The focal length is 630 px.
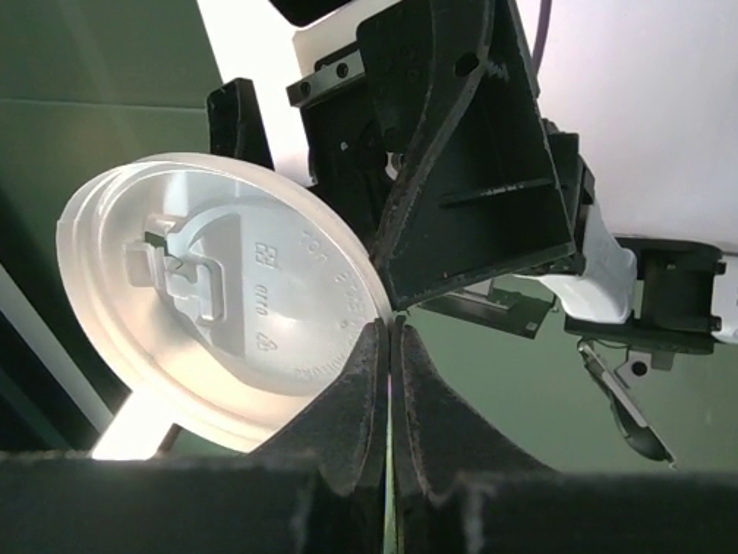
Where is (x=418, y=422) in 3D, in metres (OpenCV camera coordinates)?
(0.007, 0.020, 0.086)

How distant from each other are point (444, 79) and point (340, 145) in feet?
0.26

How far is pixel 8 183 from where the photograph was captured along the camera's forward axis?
152.1 centimetres

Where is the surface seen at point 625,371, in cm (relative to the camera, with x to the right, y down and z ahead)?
(39.4, 14.4, 95.2)

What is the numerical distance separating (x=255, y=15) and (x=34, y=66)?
27.83 inches

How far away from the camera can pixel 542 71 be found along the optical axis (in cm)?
70.9

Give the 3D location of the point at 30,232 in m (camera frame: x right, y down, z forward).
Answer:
(-0.863, -0.115, 1.641)

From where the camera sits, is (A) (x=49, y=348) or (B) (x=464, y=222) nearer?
(B) (x=464, y=222)

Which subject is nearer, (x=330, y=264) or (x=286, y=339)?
(x=330, y=264)

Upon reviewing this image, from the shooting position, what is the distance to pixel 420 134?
0.18 meters

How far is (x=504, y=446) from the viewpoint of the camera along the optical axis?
0.08 m

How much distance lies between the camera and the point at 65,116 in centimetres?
129.8

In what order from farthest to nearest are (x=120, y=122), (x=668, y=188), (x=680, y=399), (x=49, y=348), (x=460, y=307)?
(x=49, y=348), (x=120, y=122), (x=680, y=399), (x=460, y=307), (x=668, y=188)

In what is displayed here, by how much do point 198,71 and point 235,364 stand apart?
1029mm

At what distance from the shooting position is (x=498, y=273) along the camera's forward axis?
0.19 meters

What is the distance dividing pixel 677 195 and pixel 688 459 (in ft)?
2.28

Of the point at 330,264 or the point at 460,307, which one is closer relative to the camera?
the point at 330,264

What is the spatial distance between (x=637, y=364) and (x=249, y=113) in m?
0.84

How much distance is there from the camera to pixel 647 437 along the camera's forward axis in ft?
2.51

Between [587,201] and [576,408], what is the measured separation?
3.194ft

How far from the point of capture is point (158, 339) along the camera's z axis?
0.20m

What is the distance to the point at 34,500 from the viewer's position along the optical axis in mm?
33

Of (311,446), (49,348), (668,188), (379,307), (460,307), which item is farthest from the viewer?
(49,348)
